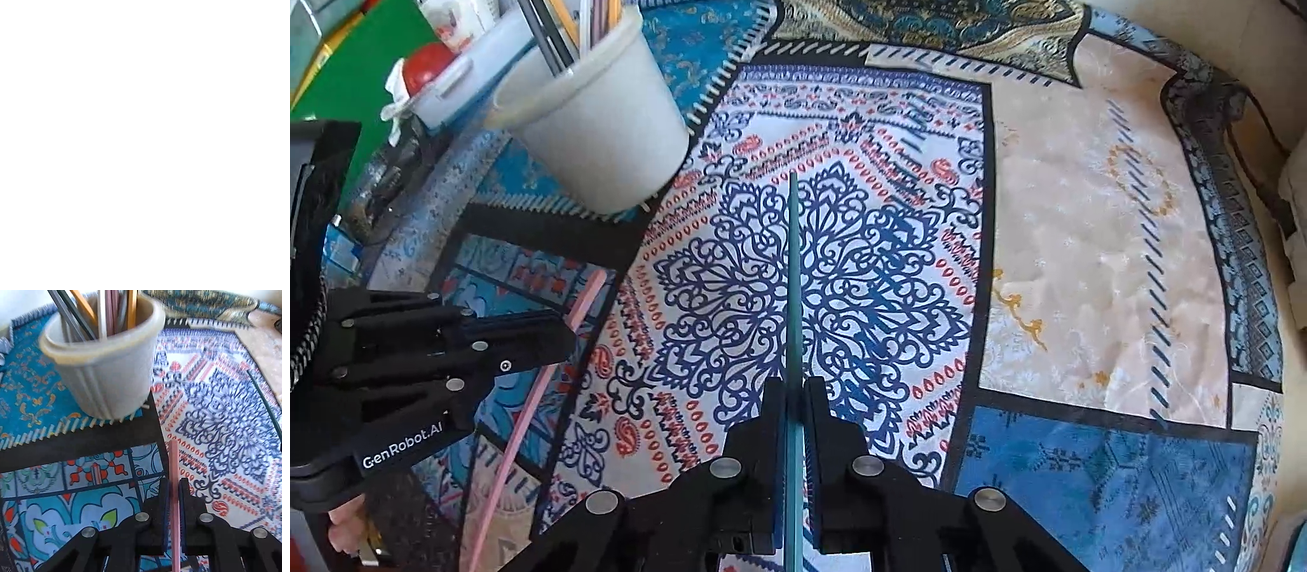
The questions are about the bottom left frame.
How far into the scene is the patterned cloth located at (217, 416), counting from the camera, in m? The camera is 0.175 meters from the patterned cloth located at (217, 416).
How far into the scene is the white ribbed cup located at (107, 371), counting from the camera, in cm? I'd estimate 10.6 centimeters.
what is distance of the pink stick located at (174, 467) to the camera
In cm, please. About 12.7 centimeters from the camera.
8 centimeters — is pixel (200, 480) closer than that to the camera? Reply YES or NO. NO
